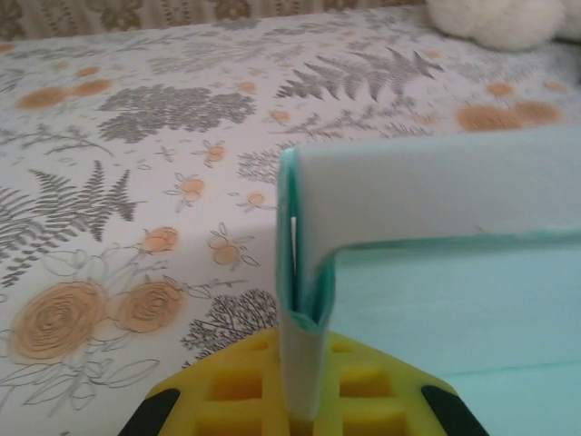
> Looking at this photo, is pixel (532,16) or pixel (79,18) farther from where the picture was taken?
pixel (79,18)
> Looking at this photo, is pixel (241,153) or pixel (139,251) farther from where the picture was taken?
pixel (241,153)
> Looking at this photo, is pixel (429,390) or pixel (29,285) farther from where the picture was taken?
pixel (29,285)
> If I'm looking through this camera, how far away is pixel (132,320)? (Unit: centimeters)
15.8 centimeters
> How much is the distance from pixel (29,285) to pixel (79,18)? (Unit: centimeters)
40.9 centimeters
